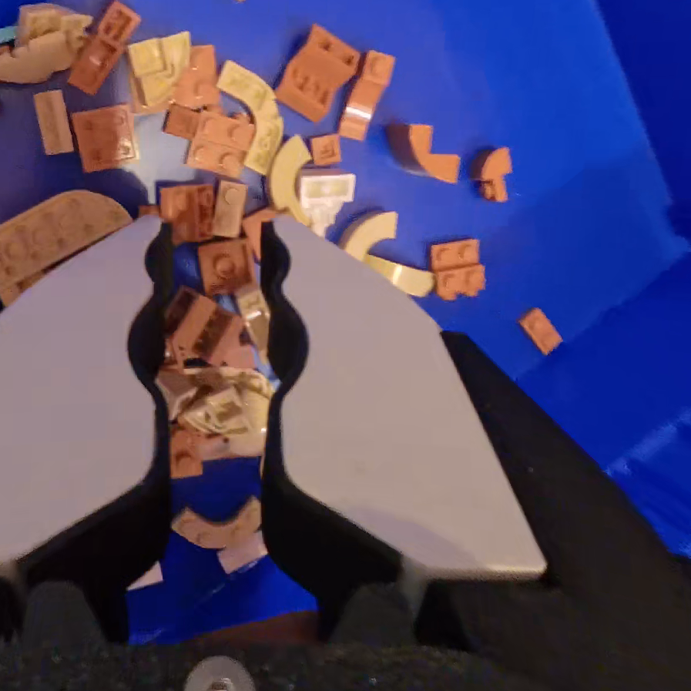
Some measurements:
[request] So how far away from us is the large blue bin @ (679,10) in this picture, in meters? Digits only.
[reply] 0.188
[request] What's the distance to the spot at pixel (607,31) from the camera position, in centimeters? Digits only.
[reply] 20.9
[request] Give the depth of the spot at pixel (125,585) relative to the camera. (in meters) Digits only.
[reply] 0.075
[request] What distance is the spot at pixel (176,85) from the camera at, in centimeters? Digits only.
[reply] 15.5
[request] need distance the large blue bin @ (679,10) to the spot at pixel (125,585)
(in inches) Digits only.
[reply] 8.1
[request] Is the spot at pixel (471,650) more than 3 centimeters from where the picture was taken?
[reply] Yep
